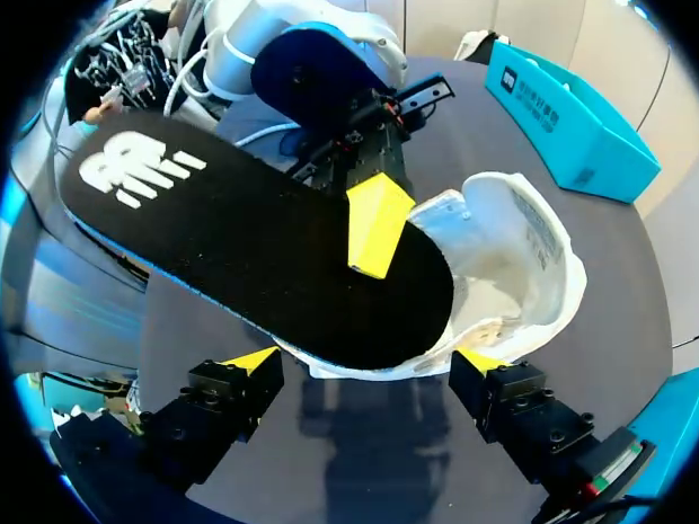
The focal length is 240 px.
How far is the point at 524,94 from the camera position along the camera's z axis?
10.46 inches

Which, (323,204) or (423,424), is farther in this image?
(423,424)

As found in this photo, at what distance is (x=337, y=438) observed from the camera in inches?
6.67

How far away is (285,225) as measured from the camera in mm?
84

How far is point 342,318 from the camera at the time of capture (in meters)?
0.094

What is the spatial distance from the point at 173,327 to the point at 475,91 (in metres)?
0.710

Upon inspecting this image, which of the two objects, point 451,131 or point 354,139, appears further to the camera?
point 451,131

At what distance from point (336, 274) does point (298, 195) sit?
34mm

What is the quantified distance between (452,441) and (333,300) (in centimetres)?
18.7

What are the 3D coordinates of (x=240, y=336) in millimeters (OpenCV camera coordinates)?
(-114, 76, 219)

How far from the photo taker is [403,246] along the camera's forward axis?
0.118m

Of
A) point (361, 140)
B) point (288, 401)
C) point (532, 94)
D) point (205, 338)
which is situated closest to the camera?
point (361, 140)

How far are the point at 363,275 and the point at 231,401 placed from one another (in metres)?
0.074

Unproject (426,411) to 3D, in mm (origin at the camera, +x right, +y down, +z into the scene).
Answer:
(66, 133, 171)

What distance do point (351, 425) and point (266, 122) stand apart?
1.611 ft

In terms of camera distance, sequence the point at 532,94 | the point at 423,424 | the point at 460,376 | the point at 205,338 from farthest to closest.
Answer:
the point at 532,94, the point at 205,338, the point at 423,424, the point at 460,376

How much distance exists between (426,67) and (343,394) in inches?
28.82

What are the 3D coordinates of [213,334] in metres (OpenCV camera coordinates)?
(-0.151, 0.078, 0.223)

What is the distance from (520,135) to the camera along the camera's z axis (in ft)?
1.010

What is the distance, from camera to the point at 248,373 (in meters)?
0.080

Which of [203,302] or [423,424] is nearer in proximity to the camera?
[423,424]

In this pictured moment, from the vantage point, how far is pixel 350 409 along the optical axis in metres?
0.181

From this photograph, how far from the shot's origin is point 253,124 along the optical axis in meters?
0.388
